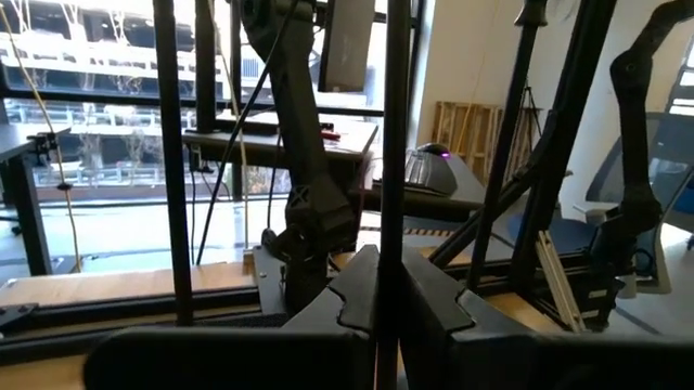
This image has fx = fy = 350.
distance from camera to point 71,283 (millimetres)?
491 millimetres

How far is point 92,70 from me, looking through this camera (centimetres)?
271.6 centimetres

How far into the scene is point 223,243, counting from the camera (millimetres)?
2318 millimetres

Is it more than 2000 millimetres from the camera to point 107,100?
Yes

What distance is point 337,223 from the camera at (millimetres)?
427 millimetres

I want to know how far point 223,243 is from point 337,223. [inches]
81.8 inches

